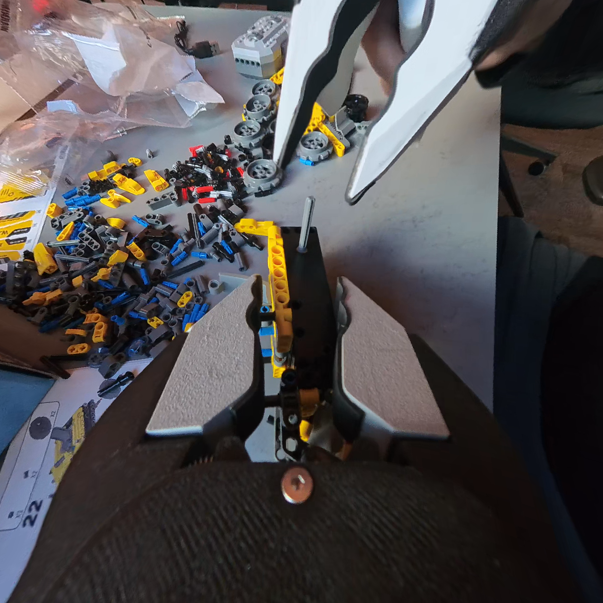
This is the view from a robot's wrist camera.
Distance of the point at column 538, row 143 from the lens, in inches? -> roughly 48.4 inches
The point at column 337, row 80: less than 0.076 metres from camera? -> nope
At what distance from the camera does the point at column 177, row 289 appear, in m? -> roughly 0.212 metres
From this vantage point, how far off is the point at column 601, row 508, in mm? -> roughly 188 millimetres
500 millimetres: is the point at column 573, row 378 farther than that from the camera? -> nope
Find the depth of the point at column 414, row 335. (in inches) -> roughly 3.6 inches
